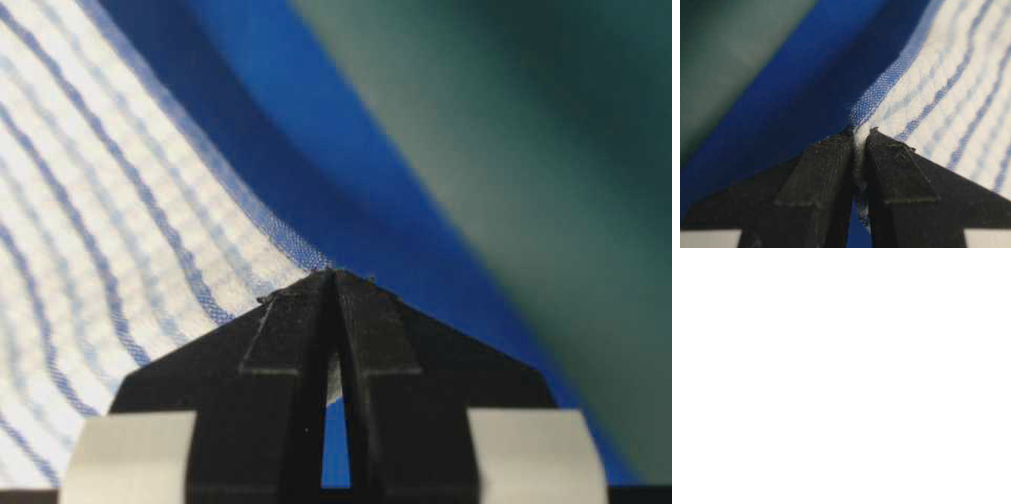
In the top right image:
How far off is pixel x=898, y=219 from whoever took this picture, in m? 0.091 m
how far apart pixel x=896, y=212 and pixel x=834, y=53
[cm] 21.9 cm
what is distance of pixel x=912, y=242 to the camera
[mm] 88 mm
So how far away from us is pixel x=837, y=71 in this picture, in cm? 29.9 cm
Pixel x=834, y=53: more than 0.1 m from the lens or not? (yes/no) yes
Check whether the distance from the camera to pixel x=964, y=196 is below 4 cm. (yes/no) no
